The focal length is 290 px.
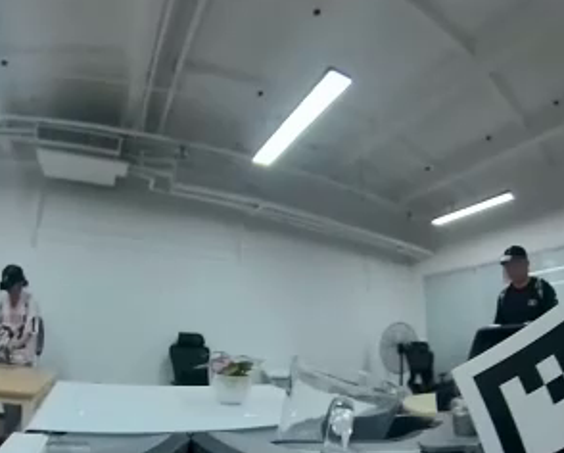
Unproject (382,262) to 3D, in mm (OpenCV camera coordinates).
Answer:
(1805, 584, 5373)

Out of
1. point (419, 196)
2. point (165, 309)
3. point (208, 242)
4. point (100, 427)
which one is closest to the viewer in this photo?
point (100, 427)

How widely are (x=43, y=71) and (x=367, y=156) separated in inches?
161.25

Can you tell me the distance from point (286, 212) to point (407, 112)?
6.234 ft

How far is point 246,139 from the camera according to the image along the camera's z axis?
383.2 centimetres

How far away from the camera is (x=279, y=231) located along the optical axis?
170.76 inches

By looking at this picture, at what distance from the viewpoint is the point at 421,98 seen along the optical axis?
11.121ft

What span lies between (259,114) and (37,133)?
2410mm

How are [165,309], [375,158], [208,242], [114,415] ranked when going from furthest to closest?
1. [375,158]
2. [208,242]
3. [165,309]
4. [114,415]

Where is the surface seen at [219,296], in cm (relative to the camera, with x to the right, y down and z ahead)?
(-75.2, 86.6, 351.4)

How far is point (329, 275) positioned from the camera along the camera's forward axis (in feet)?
15.010

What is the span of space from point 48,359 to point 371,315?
474.0cm

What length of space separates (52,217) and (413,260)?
619.0 cm

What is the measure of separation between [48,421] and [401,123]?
425.6cm

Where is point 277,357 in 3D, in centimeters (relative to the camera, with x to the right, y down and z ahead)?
(0.6, 171.8, 366.0)

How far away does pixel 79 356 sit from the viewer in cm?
237.3

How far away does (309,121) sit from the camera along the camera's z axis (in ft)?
8.183

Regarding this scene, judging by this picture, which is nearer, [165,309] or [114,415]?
[114,415]

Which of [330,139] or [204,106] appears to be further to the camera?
[330,139]

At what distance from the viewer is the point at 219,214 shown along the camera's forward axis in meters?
3.909

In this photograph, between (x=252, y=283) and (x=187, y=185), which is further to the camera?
(x=252, y=283)

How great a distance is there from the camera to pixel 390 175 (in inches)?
192.87

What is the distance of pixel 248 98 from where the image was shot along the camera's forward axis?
322.0 centimetres
